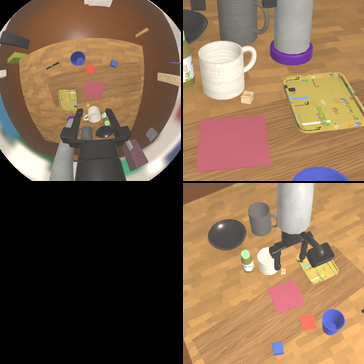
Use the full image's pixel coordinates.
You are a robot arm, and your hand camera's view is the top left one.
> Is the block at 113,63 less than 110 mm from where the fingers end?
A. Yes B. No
B
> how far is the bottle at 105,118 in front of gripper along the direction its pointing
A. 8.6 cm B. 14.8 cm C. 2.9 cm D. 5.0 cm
B
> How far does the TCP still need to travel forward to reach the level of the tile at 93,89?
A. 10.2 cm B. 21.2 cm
B
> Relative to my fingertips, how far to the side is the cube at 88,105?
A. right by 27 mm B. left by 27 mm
B
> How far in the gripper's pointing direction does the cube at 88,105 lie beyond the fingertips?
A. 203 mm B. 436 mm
A
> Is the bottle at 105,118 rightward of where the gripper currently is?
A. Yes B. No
A
